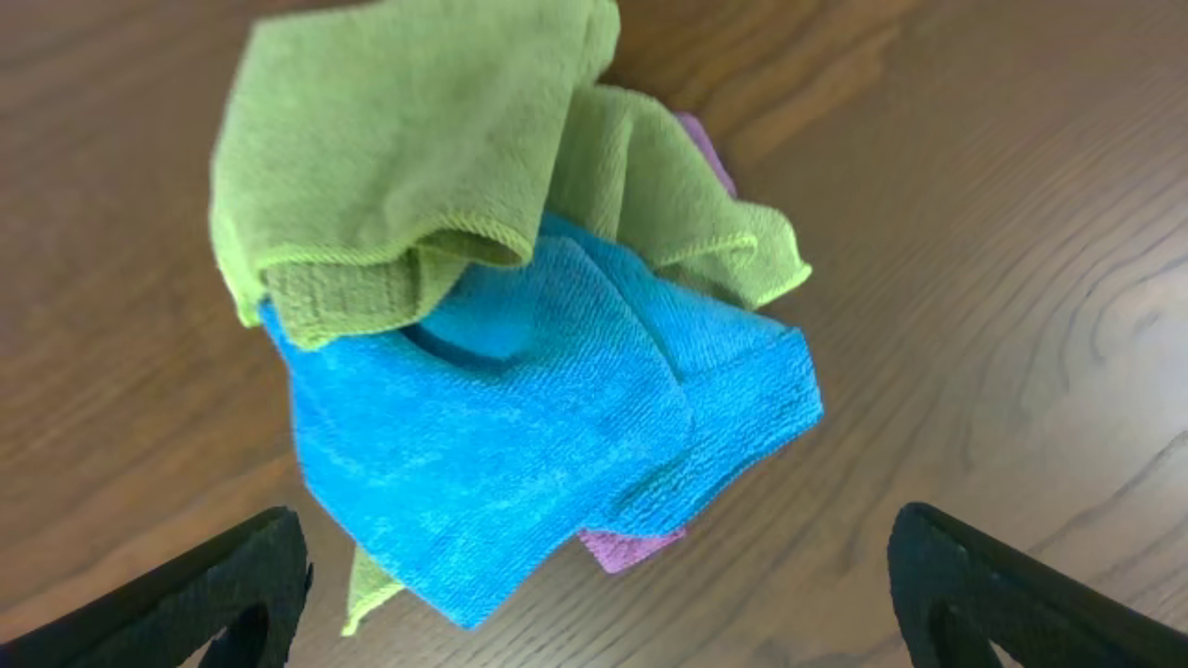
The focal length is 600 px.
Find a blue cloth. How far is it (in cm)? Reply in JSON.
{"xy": [533, 418], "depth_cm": 19.8}
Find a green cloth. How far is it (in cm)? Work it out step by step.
Position in the image: (422, 119)
Endpoints: (213, 186), (690, 143)
Span in pixels = sqrt((690 - 213)^2 + (186 - 143)^2) = 479 px
Physical span ≈ 17.2 cm
Distance from the camera = focal length * physical span / span in pixels = 600 * 17.2 / 479 = 21.5 cm
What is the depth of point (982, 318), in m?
0.290
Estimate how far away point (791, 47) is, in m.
0.304
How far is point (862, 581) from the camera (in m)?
0.272
